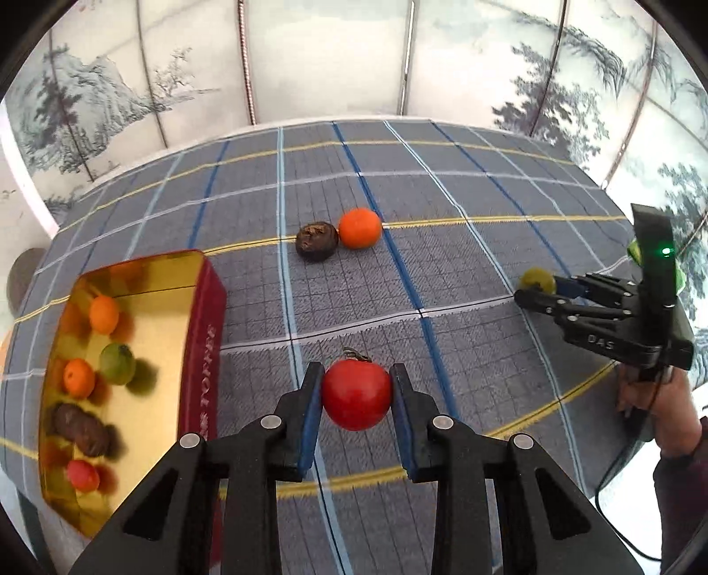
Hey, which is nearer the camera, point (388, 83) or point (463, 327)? point (463, 327)
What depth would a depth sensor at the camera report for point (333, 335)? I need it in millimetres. 204 mm
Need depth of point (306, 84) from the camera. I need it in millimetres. 635 mm
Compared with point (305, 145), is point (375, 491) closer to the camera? yes
